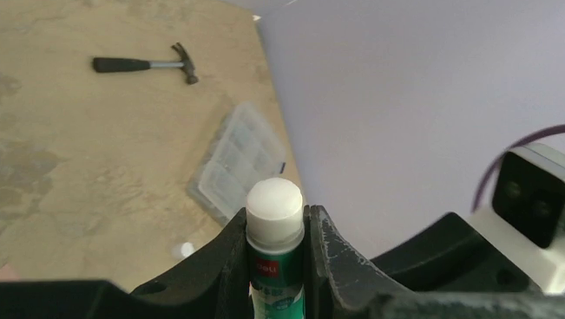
Which is further off, point (96, 205) or point (433, 205)? Reply in plain English.
Answer:
It's point (433, 205).
Which is further off, point (528, 226) or point (31, 146)? Reply in plain English.
Answer:
It's point (31, 146).
Which is further off, point (106, 48) or point (375, 263)? Reply in plain English.
Answer:
It's point (106, 48).
For this image, is point (506, 229) less than 30 cm away from the camera? Return a boolean.
Answer:
True
